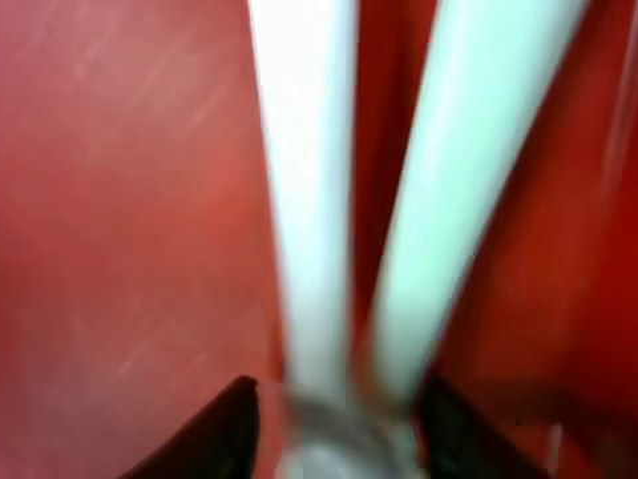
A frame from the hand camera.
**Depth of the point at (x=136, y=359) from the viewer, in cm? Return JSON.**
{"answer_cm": 12}

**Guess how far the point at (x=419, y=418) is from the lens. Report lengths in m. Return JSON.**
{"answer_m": 0.09}

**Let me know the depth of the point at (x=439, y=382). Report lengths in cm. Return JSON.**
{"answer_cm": 9}

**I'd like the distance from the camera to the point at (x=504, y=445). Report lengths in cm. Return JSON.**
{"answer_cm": 6}

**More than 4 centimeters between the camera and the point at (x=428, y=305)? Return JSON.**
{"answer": true}

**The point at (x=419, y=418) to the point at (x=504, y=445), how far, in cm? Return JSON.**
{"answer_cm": 3}

